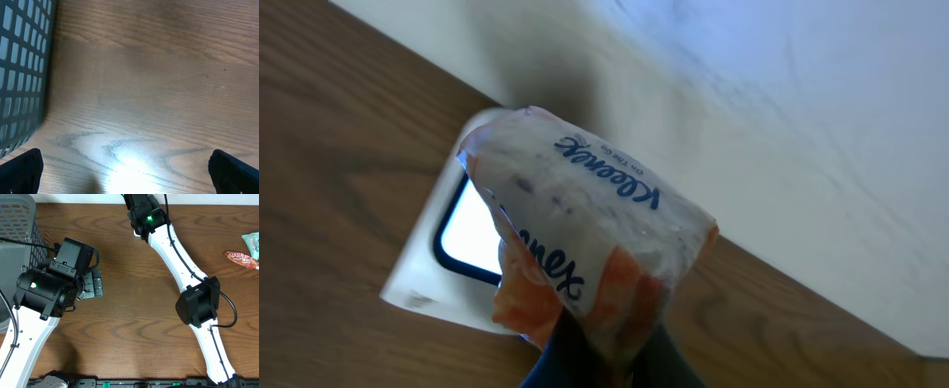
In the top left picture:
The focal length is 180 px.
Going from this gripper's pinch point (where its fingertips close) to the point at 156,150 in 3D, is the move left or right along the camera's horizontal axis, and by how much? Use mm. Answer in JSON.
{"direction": "right", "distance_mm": 59}

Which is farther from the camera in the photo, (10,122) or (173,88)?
(173,88)

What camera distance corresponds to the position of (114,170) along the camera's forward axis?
364mm

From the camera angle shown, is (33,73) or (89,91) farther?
(89,91)

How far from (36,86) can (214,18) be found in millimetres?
378

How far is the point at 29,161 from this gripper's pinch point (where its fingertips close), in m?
0.048

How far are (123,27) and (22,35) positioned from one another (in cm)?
20.0

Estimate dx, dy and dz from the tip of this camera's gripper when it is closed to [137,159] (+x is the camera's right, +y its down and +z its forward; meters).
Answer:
(0.021, 0.095, 0.269)

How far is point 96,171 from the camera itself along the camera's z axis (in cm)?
36.4

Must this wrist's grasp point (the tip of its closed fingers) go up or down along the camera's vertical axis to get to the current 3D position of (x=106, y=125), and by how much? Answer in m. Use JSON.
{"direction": "down", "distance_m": 0.025}

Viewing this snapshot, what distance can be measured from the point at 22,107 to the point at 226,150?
1.276 feet

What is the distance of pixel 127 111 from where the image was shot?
366 mm

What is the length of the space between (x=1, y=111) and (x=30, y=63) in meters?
0.094

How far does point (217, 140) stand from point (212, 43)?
0.660ft

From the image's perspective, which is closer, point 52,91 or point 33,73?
point 33,73

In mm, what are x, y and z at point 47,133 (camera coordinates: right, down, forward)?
(-175, 78, 367)

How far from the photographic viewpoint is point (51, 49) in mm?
371

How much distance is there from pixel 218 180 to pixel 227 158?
15 mm

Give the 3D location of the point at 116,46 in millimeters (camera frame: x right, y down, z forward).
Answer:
(-27, -105, 369)

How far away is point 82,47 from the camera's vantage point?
0.370 m

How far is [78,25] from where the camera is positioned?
1.218 ft

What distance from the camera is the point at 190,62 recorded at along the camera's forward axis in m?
0.367

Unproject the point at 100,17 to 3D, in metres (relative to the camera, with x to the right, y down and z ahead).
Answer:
(-0.062, -0.171, 0.371)

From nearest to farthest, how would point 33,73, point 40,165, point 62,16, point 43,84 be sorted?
point 40,165 < point 33,73 < point 43,84 < point 62,16

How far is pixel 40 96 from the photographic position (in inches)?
13.18

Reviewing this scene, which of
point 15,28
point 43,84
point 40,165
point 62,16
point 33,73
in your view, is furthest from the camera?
point 62,16

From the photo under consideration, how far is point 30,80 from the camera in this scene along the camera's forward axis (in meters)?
0.281
